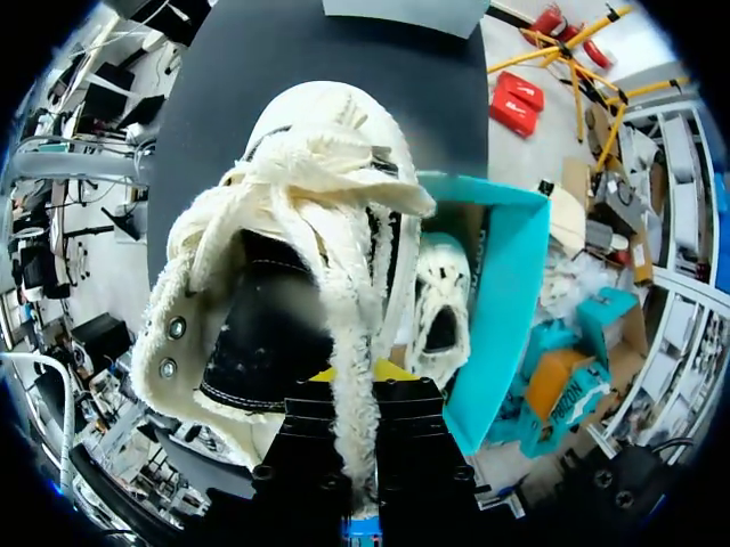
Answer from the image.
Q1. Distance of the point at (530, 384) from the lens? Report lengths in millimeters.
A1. Around 1020 mm.

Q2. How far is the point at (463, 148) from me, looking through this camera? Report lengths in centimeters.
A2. Around 34.1 cm.

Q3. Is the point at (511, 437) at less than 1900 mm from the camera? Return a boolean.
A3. True

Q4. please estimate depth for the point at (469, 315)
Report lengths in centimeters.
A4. Around 36.3 cm.

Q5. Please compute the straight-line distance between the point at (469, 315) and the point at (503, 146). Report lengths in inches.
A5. Around 41.7 in.

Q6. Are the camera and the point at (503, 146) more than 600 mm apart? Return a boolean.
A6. True

